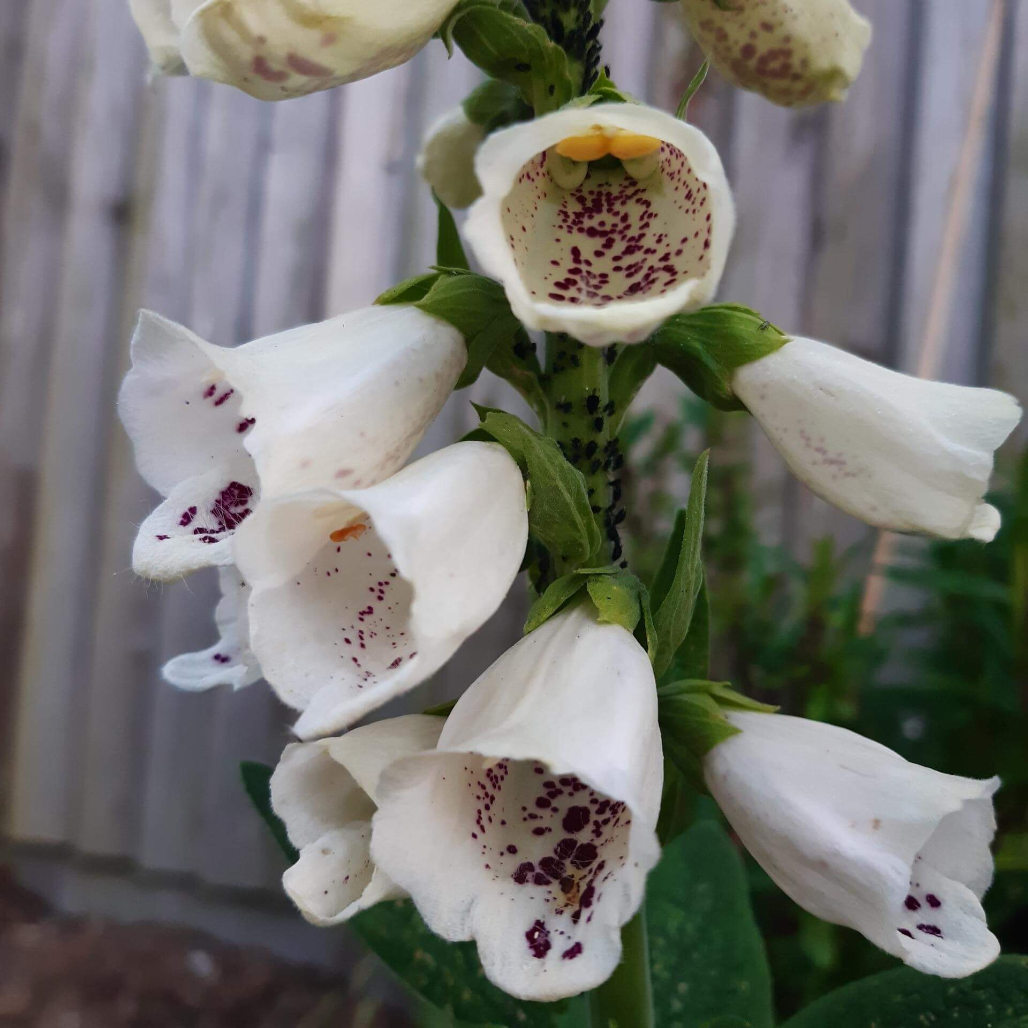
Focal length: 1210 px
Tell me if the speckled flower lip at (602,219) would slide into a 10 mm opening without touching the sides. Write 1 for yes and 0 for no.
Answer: 0
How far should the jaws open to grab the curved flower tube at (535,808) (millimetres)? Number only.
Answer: 32
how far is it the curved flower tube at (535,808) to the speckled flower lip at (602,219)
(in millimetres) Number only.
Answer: 74
